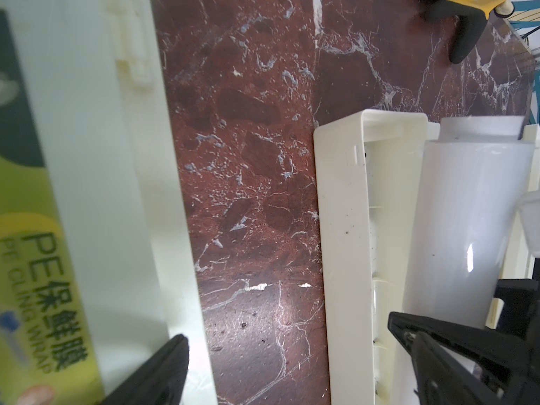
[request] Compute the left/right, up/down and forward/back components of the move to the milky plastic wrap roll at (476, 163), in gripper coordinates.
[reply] Right by 9.9 cm / up by 5.0 cm / forward by 6.6 cm.
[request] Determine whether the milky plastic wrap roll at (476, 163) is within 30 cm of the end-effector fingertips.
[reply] Yes.
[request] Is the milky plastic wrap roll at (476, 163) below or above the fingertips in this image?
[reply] Above.
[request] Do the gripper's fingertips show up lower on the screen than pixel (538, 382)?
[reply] No.
